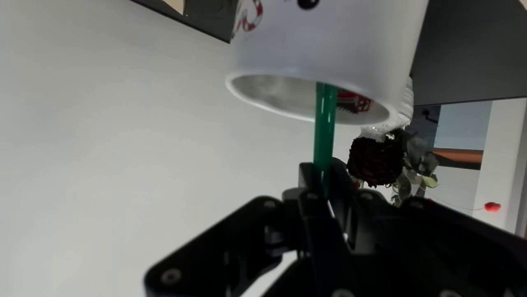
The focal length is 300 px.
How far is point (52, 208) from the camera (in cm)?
40.3
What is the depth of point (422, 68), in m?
0.329
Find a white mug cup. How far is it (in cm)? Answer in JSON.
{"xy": [337, 42], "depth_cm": 12.0}
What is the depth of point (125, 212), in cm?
44.7
